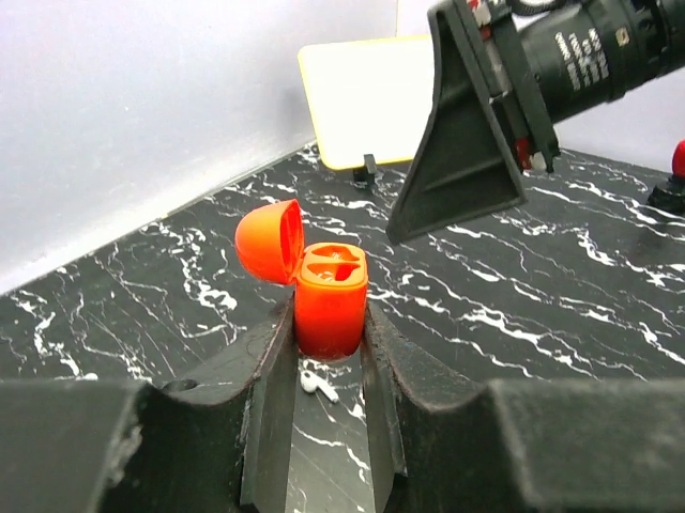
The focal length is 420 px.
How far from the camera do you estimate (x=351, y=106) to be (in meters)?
0.586

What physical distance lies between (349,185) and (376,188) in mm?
38

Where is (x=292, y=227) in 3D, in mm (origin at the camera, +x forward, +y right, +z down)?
(128, -13, -10)

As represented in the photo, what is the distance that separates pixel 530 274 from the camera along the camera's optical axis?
41.2 cm

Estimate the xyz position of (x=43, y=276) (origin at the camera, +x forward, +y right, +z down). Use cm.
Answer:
(44.8, -31.5, 1.8)

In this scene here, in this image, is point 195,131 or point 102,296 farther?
point 195,131

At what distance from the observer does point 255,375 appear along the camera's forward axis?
8.3 cm

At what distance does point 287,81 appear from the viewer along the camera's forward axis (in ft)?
2.135

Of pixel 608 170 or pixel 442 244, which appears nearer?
pixel 442 244

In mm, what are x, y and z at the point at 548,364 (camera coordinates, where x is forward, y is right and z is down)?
(326, 167, 83)

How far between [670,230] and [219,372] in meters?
0.544

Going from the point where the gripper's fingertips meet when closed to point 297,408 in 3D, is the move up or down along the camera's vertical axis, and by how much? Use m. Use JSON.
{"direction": "down", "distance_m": 0.091}

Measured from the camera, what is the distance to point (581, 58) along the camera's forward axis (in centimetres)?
20.5

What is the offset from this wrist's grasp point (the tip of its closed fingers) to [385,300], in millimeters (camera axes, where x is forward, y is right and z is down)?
(244, 49, 20)

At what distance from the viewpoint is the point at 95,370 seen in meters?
0.345

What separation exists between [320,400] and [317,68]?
474 mm

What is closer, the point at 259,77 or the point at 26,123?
the point at 26,123

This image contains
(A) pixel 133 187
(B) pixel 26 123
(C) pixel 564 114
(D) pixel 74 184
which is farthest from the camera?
(A) pixel 133 187

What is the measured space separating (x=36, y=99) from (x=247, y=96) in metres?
0.269

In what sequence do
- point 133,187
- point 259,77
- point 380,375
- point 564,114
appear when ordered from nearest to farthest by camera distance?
point 380,375
point 564,114
point 133,187
point 259,77

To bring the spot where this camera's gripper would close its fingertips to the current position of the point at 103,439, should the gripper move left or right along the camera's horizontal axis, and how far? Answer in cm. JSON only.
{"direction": "left", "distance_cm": 1.6}

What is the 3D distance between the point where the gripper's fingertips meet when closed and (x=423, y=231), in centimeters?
10.9

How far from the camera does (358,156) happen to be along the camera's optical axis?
560mm

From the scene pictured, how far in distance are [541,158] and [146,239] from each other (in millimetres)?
431

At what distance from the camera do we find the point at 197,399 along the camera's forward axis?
6.4 cm

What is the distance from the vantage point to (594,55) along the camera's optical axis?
0.203 meters

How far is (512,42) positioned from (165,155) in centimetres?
45.5
